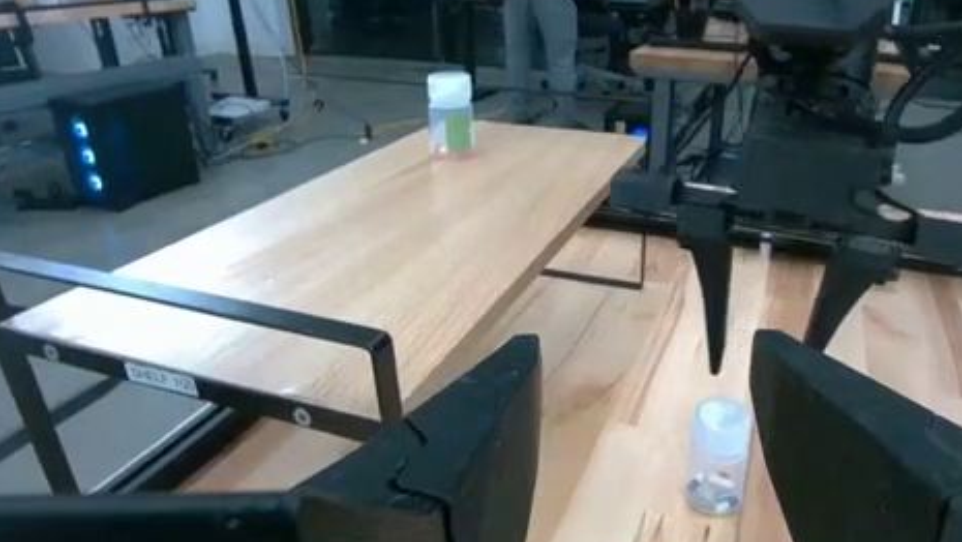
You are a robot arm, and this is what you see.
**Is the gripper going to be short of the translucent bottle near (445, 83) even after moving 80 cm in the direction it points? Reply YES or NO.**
NO

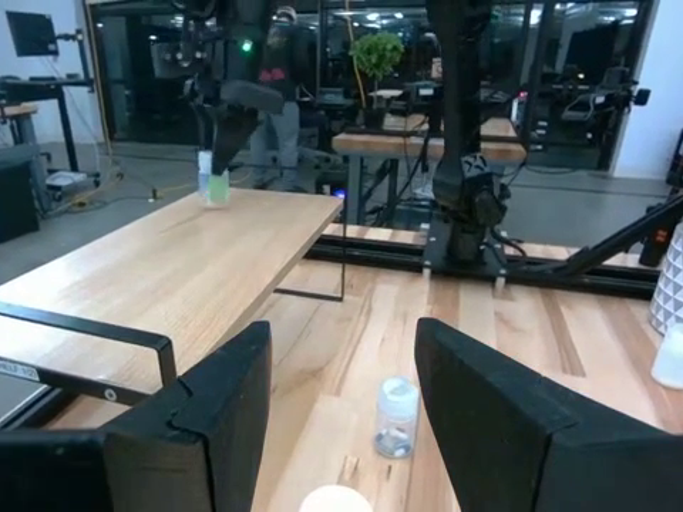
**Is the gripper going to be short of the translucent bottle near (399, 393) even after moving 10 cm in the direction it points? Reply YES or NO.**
YES

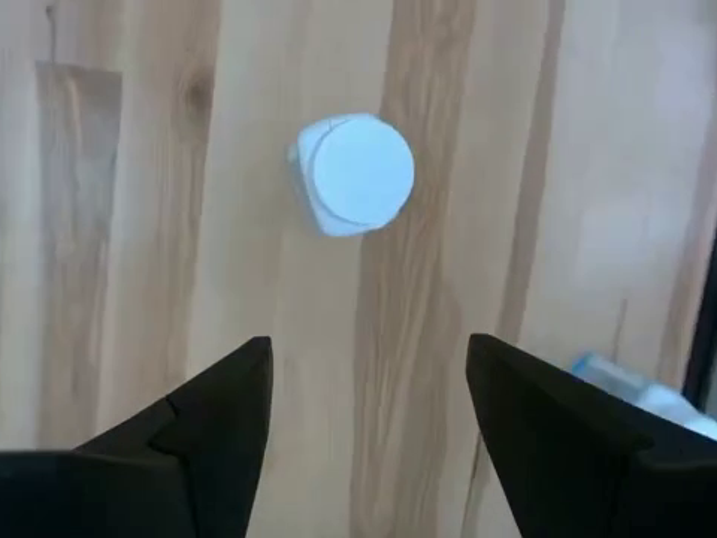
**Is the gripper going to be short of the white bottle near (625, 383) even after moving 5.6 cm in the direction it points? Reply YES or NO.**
YES

